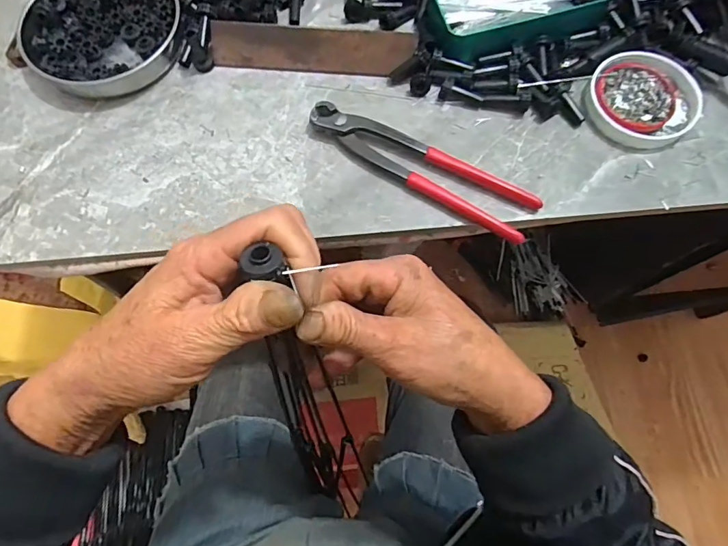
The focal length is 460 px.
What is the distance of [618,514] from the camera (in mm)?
234

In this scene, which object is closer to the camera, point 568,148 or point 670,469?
point 568,148

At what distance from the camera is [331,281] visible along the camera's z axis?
9.62 inches

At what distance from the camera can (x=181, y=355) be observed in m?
0.188

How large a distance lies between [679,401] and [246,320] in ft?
4.272

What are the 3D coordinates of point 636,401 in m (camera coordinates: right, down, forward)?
(0.664, 0.314, 1.141)

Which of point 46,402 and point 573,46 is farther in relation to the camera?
point 573,46

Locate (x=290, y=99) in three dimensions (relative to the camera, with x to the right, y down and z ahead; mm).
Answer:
(-66, -157, 413)

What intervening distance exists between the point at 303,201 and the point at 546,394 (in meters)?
0.232

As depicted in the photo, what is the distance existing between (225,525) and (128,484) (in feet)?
2.352

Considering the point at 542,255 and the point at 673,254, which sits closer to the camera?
the point at 673,254

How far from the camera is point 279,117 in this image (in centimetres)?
40.5

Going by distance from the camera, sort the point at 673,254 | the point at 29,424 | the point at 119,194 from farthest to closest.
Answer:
the point at 673,254
the point at 119,194
the point at 29,424

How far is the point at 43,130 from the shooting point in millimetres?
399

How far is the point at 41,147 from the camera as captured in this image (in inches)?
15.43

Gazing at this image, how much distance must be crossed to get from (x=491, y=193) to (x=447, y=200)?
39 millimetres

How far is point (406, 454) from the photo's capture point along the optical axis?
1.638 feet

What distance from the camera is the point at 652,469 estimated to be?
1.105 m

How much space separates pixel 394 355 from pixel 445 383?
2.9 centimetres

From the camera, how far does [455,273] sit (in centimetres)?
120.9

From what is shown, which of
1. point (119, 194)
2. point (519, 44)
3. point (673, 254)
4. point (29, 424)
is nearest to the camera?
point (29, 424)

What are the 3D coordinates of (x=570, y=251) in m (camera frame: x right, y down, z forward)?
(0.470, -0.048, 1.060)

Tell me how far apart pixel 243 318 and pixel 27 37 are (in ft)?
1.346
